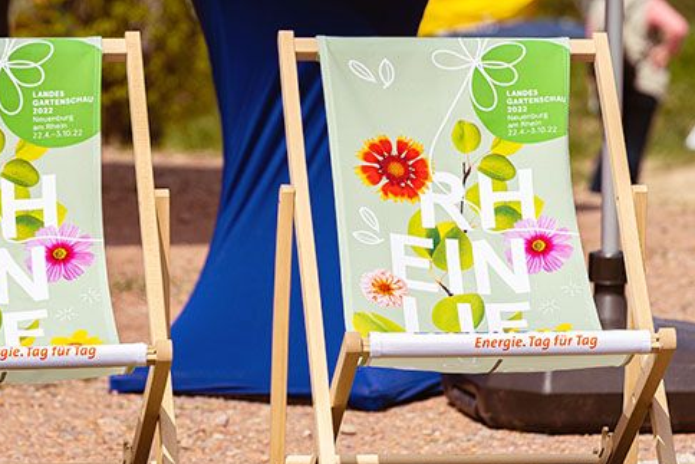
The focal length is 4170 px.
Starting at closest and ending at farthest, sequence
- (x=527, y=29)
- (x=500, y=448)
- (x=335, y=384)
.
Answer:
(x=335, y=384), (x=500, y=448), (x=527, y=29)

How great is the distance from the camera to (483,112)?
9057 mm

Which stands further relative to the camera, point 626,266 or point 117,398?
point 117,398

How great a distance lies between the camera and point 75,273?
343 inches

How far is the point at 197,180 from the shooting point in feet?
69.7

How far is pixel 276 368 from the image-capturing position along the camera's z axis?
29.6ft

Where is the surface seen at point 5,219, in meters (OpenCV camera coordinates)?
(-0.72, -0.03, 8.73)

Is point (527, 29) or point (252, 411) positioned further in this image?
point (527, 29)

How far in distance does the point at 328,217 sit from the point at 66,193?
2.71m

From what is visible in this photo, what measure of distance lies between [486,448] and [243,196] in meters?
1.32

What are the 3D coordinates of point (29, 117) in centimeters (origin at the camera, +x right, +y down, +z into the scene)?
(-67, -24, 881)

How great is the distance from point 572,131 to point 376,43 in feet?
89.1

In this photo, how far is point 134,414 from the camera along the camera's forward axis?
11.6 m

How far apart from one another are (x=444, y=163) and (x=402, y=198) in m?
0.14

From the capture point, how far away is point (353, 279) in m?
8.71

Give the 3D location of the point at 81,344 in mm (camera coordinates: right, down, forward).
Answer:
(-522, 219, 8154)

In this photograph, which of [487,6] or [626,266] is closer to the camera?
[626,266]

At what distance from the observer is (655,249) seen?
56.3 feet

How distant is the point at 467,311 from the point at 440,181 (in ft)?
1.12

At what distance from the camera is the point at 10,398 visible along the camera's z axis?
11.9 metres

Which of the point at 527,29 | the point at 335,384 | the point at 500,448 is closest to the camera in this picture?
the point at 335,384

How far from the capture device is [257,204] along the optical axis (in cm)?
1169

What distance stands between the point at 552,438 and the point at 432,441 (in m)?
0.32
